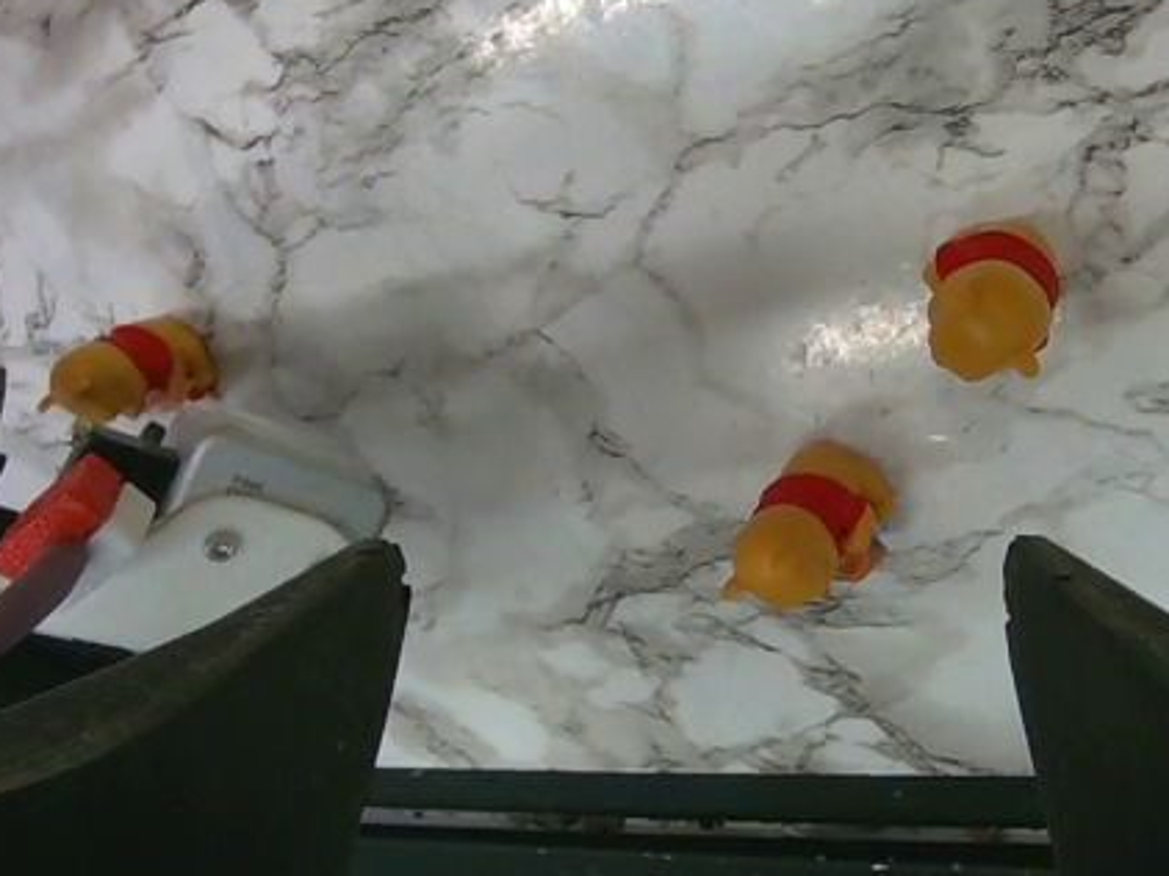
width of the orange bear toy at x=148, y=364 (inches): 1
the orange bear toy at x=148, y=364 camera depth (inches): 14
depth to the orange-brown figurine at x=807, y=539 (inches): 10
